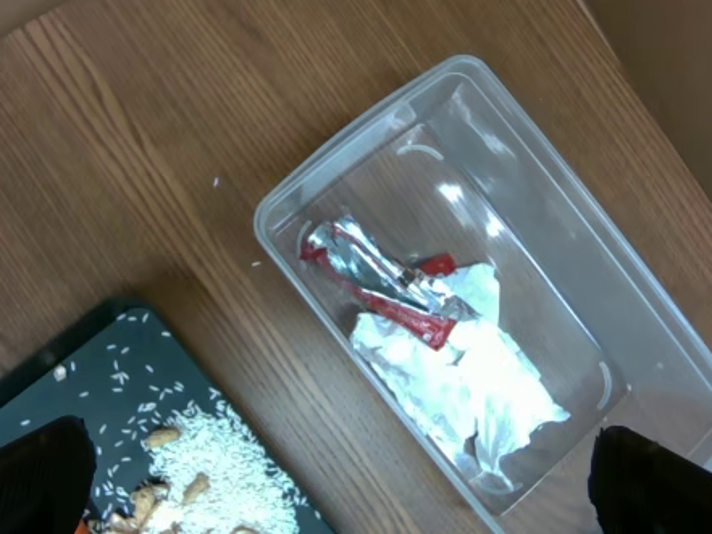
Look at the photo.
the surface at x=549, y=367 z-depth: 44.2 cm
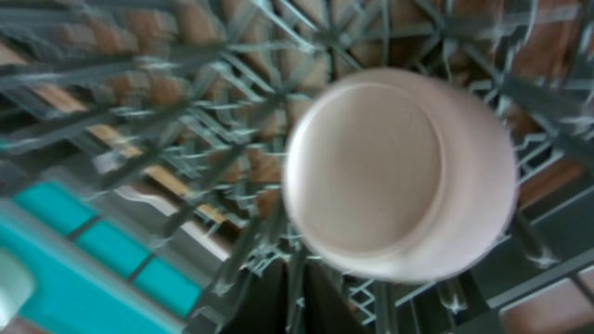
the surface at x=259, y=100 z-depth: 22.7 cm
